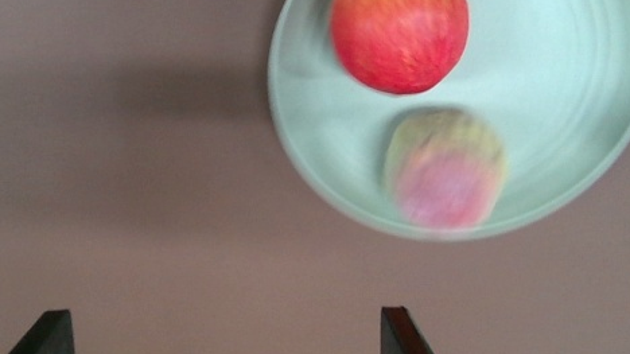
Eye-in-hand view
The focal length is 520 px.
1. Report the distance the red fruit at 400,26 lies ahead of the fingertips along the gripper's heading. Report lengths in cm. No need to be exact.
11 cm
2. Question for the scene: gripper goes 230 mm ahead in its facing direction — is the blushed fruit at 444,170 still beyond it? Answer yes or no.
no
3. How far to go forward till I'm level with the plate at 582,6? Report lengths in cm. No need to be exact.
15 cm
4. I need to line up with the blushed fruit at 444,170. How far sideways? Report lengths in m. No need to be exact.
right 0.12 m
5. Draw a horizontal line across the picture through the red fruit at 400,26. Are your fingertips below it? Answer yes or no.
yes
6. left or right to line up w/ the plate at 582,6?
right
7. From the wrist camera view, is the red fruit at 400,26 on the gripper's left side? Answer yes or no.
no
